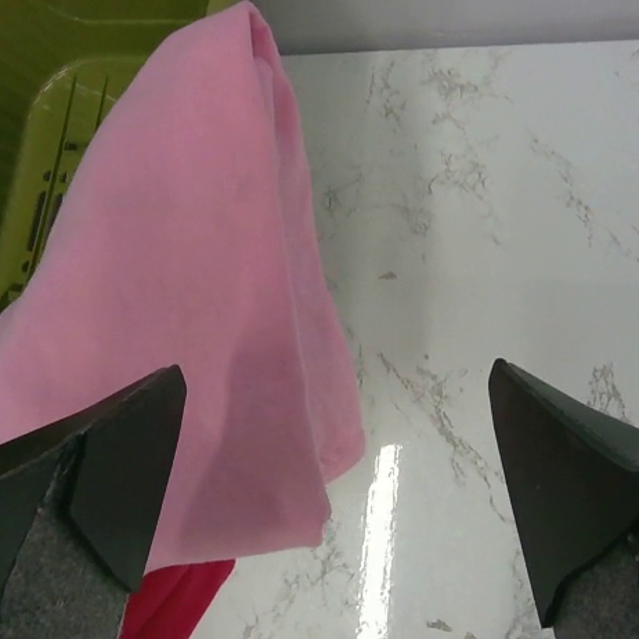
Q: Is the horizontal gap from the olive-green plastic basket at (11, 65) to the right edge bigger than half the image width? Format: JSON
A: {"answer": "yes"}
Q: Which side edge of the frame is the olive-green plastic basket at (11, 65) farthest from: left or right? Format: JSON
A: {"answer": "right"}
